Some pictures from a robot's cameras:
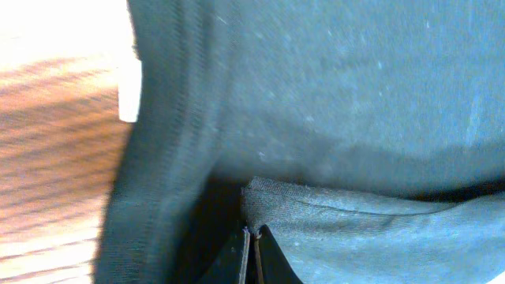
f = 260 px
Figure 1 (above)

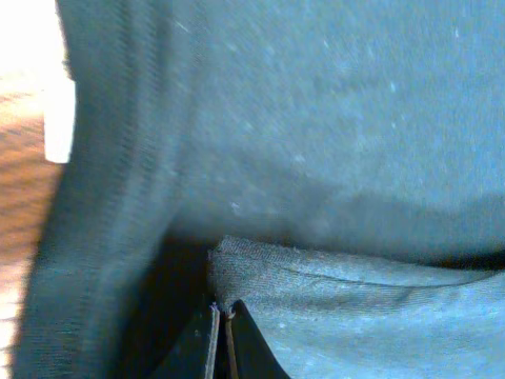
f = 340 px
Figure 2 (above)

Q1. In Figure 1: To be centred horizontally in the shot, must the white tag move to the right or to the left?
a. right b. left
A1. a.

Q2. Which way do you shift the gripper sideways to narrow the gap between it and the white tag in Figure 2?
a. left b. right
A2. a.

